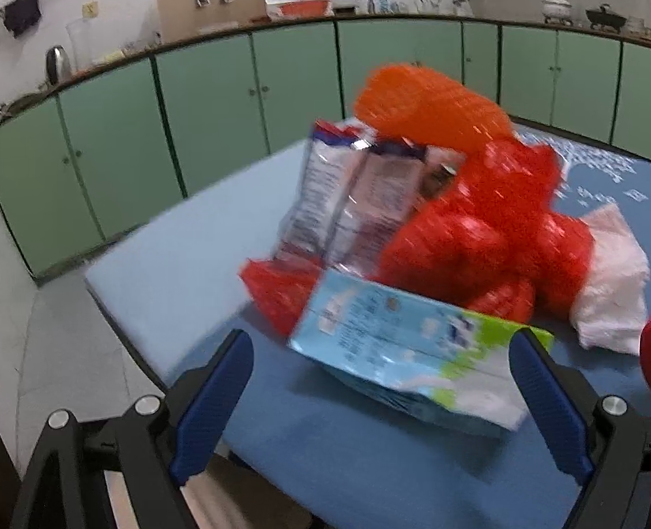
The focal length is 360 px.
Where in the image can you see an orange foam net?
(432, 108)

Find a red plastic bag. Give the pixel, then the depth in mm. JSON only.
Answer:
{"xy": [490, 232], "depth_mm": 160}

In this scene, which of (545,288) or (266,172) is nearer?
(545,288)

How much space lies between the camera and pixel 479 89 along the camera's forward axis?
2103 millimetres

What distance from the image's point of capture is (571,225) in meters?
0.18

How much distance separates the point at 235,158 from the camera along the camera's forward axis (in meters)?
1.56

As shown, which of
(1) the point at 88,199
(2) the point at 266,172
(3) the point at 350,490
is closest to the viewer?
(3) the point at 350,490

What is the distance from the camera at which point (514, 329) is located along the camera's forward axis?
13.8 centimetres

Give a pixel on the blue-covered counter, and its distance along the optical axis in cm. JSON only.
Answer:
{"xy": [196, 261], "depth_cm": 31.0}

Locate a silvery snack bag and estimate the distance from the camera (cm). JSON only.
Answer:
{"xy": [357, 203], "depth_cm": 22.2}

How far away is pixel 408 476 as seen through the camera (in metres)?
0.14

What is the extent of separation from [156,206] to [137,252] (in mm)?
1294

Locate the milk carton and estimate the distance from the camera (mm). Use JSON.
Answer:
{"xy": [409, 348], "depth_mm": 161}

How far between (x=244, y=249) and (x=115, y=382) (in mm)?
854

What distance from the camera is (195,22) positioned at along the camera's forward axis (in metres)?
1.32

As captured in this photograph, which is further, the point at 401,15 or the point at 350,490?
the point at 401,15

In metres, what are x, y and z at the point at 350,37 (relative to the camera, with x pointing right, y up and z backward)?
(0.086, 1.129, -1.513)

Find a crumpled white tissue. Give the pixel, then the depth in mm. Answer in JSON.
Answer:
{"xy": [611, 290], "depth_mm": 152}

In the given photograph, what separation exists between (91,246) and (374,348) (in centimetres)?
165.0

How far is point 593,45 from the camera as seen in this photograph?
1.37 meters

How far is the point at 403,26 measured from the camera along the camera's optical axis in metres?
1.60

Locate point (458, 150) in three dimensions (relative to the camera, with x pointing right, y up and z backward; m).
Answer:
(0.082, 0.072, -0.204)

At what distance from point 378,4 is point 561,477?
2677mm
